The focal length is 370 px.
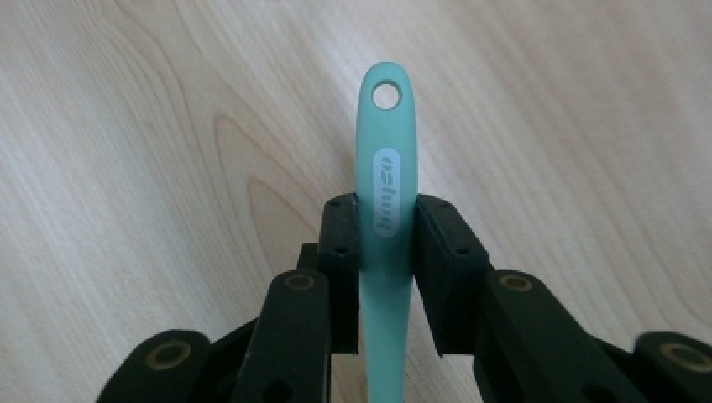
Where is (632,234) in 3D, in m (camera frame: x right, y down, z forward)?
(0.113, 0.013, 0.147)

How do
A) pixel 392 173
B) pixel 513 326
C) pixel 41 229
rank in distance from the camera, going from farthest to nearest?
pixel 41 229, pixel 392 173, pixel 513 326

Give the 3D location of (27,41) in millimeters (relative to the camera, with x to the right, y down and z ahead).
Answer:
(-127, -63, 141)

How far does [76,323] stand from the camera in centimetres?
13.9

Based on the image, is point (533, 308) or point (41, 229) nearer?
point (533, 308)

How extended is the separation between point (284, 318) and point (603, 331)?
14.5 centimetres

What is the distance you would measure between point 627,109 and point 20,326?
25.4 centimetres

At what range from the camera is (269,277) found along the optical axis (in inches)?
5.61

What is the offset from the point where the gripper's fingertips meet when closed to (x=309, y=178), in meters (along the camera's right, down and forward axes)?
(-0.027, -0.018, 0.031)

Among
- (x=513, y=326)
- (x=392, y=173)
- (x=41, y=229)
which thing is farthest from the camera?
(x=41, y=229)

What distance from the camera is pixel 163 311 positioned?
140 mm

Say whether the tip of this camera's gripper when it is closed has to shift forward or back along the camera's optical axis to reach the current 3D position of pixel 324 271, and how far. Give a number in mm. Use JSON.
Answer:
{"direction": "back", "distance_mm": 37}

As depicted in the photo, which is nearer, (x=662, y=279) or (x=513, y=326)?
(x=513, y=326)

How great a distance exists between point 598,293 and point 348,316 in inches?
4.81

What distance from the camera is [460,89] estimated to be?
146 mm

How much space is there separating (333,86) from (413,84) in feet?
0.106

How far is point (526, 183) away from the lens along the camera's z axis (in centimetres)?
14.6

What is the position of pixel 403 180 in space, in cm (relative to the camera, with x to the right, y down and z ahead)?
(1.3, -0.6, 9.4)

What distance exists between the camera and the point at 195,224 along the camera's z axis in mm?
142

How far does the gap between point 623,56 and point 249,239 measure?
170 mm

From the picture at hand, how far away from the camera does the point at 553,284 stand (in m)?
0.146

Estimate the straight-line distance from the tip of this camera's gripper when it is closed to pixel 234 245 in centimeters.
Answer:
6.4

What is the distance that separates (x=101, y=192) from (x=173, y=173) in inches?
1.13

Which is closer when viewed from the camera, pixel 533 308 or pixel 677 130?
pixel 533 308

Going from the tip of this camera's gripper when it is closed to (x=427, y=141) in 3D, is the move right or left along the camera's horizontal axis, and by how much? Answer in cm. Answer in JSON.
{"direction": "right", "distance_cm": 2.0}

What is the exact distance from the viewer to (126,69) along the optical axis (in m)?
0.142

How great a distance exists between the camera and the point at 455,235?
3.20 inches
